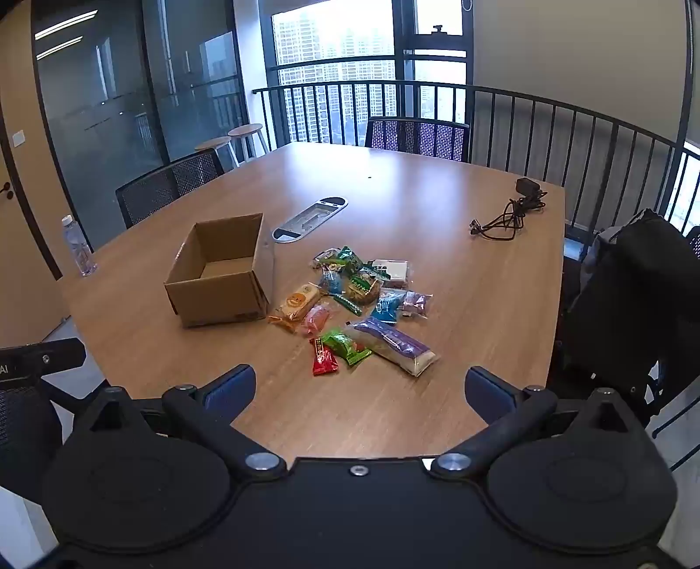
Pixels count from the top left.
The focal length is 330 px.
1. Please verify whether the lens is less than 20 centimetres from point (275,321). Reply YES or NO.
NO
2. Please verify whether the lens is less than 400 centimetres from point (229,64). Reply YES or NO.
YES
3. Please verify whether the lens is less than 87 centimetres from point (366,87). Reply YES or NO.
NO
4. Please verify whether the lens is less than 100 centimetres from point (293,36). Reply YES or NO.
NO
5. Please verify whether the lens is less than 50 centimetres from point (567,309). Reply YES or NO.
NO
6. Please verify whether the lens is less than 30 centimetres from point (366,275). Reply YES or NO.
NO
